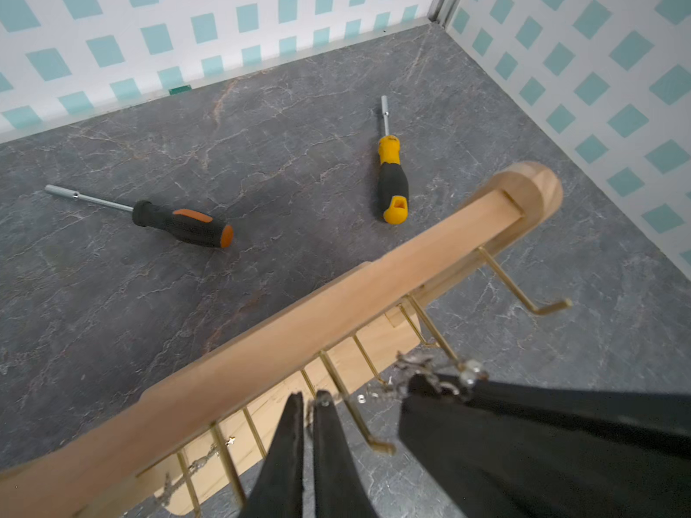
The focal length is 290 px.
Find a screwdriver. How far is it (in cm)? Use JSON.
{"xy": [186, 223], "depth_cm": 27.5}
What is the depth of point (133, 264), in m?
0.286
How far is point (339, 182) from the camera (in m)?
0.350
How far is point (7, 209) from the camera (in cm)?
29.5
